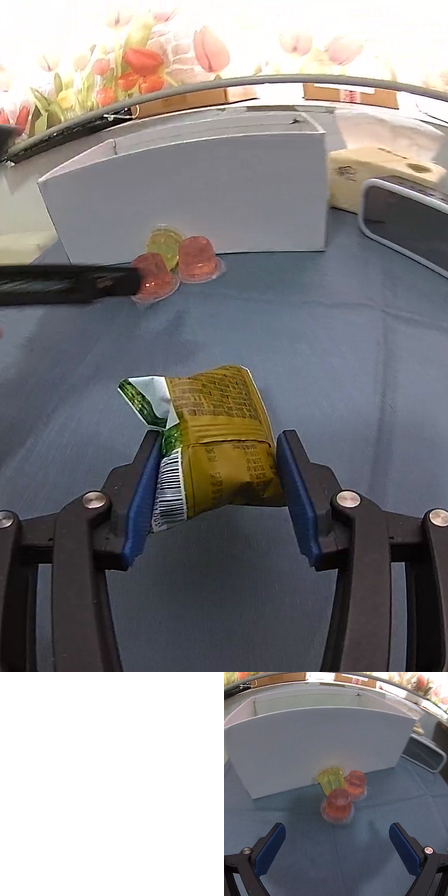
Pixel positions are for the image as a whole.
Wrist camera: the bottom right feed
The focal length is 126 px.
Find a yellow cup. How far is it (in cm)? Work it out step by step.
Pixel: (331, 781)
Edges: (320, 785), (342, 774)
Span in pixels = sqrt((342 - 320)**2 + (785 - 774)**2) = 25 px
Actual span ~ 3.5 cm
Depth = focal length * actual span / span in pixels = 126 * 3.5 / 25 = 17.6 cm
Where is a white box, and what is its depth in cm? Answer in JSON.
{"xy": [310, 744], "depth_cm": 13.7}
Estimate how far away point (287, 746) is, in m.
0.13
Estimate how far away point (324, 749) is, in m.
0.15
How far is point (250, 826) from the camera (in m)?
0.14
